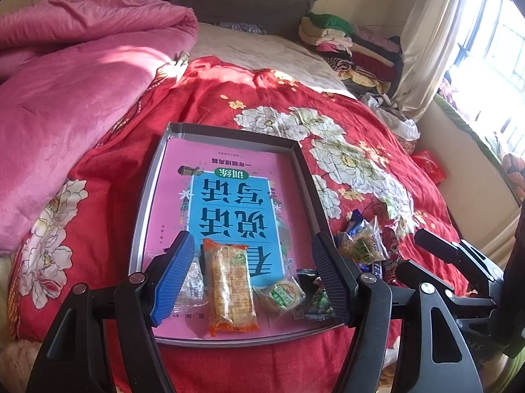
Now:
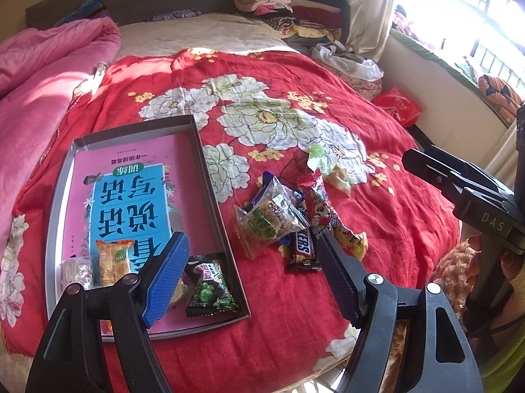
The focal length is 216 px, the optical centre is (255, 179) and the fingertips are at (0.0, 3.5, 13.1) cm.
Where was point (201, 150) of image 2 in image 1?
[308, 177]
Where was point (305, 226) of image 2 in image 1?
[385, 258]
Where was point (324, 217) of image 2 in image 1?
[394, 254]
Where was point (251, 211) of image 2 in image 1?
[355, 239]
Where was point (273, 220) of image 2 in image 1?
[371, 249]
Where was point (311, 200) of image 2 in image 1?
[390, 239]
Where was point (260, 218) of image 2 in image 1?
[362, 246]
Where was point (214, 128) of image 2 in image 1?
[308, 158]
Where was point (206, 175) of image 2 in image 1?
[315, 201]
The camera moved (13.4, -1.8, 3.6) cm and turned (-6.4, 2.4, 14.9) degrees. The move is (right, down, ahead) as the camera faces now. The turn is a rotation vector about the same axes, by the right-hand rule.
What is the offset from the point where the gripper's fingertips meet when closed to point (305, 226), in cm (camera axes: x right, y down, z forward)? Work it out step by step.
Same point in image 1: (385, 258)
Lens distortion: too large to triangulate
Estimated depth ≈ 22.2 cm
Right of the camera ≈ 5.3 cm
Down from the camera ≈ 5.0 cm
From the fingertips = (right, down, depth) - fingertips = (5.3, 5.0, 22.2) - (0.0, 3.5, 13.1) = (5.3, 1.5, 9.1) cm
Is that point where the fingertips would close? no
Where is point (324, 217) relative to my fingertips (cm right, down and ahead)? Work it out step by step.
Same point in image 1: (394, 254)
Lens distortion: too large to triangulate
Estimated depth ≈ 23.6 cm
Right of the camera ≈ 7.9 cm
Down from the camera ≈ 4.4 cm
From the fingertips = (right, down, depth) - fingertips = (7.9, 4.4, 23.6) - (0.0, 3.5, 13.1) = (7.9, 0.9, 10.5) cm
Is that point where the fingertips would close? no
